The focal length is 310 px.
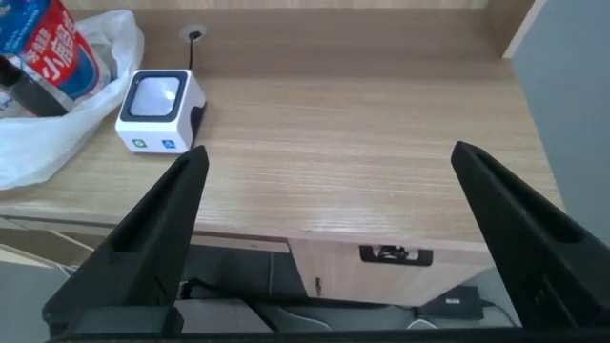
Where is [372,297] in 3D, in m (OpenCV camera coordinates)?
(0.179, 0.346, 0.838)

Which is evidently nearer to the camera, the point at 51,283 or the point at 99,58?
the point at 99,58

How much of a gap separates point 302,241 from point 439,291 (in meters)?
0.421

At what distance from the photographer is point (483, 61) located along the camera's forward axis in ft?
1.806

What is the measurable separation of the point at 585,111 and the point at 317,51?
1482mm

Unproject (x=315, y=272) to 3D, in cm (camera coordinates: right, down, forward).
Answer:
(2.1, 21.4, 64.4)

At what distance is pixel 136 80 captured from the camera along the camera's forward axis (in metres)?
0.460

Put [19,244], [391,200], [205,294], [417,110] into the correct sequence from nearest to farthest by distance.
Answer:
[391,200] < [417,110] < [19,244] < [205,294]

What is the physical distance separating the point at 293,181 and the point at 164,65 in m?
0.356

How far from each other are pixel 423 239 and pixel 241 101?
1.153ft

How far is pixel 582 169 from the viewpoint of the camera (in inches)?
49.19

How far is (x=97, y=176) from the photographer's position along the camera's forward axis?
0.455 metres

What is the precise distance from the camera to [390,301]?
2.835 feet

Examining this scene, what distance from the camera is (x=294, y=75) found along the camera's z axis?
1.795 feet

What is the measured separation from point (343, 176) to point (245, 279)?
76.0 cm

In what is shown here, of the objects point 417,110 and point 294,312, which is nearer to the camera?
point 417,110

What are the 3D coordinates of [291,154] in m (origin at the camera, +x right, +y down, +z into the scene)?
(-0.022, -0.022, 0.461)

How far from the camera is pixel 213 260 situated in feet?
3.589

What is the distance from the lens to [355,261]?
546 mm

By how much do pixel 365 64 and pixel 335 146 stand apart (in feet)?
0.618

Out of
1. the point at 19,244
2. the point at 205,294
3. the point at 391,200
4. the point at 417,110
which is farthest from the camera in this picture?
the point at 205,294

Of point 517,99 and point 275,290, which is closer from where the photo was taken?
point 517,99

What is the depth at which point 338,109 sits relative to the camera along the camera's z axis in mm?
504
